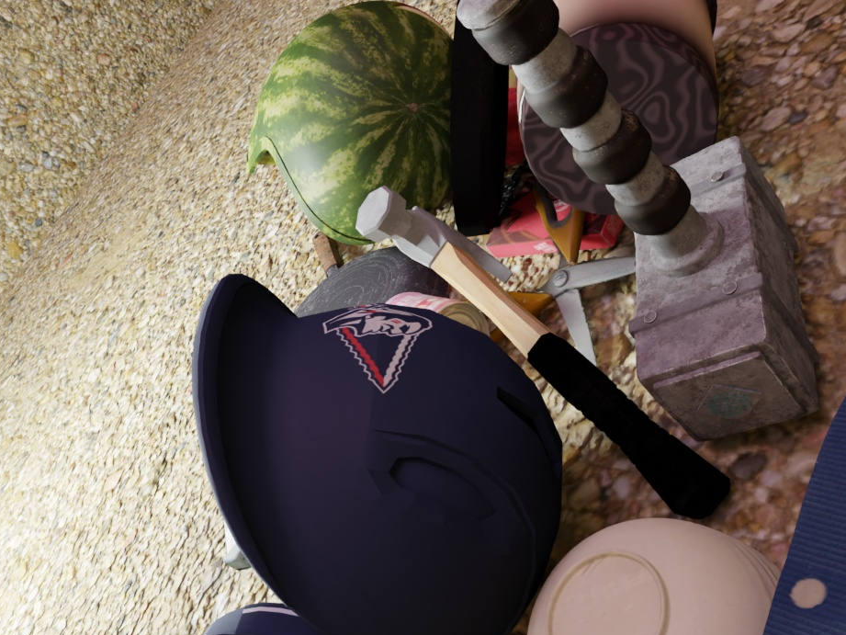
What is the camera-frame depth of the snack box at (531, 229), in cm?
73.4
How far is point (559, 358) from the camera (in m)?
0.556
